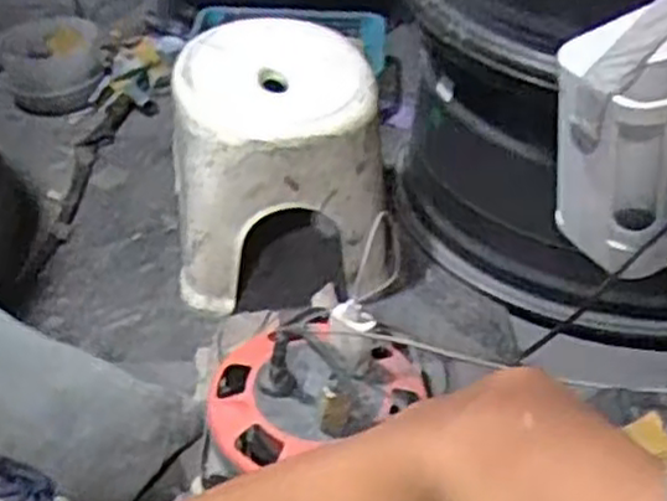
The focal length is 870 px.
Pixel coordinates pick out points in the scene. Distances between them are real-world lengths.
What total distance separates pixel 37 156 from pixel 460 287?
574 mm

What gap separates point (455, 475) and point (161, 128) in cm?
81.6

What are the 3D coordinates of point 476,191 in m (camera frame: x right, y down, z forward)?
(0.162, -0.066, 1.004)

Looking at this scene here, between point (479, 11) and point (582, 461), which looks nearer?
point (582, 461)

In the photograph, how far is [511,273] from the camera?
1.015 meters

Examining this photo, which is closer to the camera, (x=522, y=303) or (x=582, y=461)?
(x=582, y=461)

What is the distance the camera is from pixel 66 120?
1.195m

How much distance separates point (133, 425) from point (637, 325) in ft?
1.856

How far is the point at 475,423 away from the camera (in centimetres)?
51.2

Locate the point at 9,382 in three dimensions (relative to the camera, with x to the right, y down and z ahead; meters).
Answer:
(-0.259, 0.105, 0.685)

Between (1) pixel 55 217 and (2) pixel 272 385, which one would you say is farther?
(1) pixel 55 217

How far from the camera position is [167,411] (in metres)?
0.785

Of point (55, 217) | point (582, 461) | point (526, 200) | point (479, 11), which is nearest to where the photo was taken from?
point (582, 461)

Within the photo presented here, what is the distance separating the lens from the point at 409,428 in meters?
0.541

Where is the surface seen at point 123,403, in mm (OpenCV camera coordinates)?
(-183, 134, 750)

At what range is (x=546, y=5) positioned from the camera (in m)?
0.830

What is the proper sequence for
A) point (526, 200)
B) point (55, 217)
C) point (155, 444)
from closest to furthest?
point (155, 444) < point (526, 200) < point (55, 217)

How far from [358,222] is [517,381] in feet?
1.442

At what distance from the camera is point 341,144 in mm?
884

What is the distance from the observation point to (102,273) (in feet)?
3.338

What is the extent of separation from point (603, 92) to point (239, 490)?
0.362m

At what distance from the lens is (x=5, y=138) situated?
3.694 feet

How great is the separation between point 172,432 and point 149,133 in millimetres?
541
